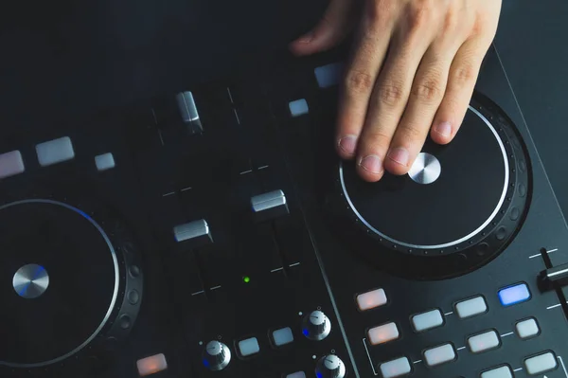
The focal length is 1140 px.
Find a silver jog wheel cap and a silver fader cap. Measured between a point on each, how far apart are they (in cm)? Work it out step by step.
Silver jog wheel cap: pixel (30, 281), depth ≈ 73.7 cm
Silver fader cap: pixel (189, 112), depth ≈ 77.2 cm
Difference in the image plane ≈ 15.0 cm
Depth difference = 77.2 - 73.7 = 3.5 cm
Distance = √(difference in the image plane² + depth difference²) = √(15.0² + 3.5²) = 15.4 cm
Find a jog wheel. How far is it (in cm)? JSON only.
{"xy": [445, 200], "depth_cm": 75.2}
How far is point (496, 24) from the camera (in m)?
0.84
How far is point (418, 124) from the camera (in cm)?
78.7
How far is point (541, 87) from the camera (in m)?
0.84
